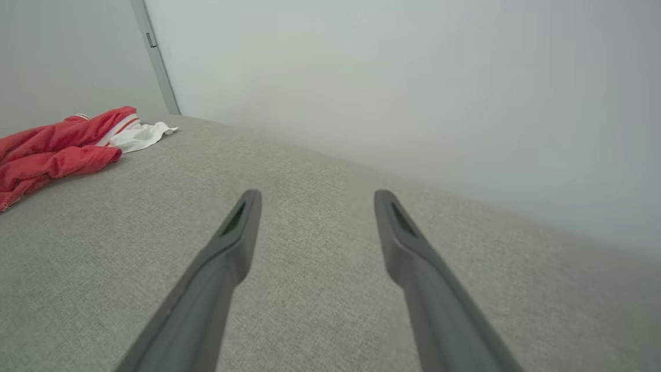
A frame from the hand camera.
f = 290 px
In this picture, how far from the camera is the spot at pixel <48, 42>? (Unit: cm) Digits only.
53.1

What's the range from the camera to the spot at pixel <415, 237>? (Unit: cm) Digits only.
8.5

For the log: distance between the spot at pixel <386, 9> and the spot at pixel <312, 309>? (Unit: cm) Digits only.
42.2

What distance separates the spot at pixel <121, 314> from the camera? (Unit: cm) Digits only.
20.4

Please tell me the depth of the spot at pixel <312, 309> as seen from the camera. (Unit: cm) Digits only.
21.3

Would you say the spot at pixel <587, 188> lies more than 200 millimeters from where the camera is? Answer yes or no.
yes

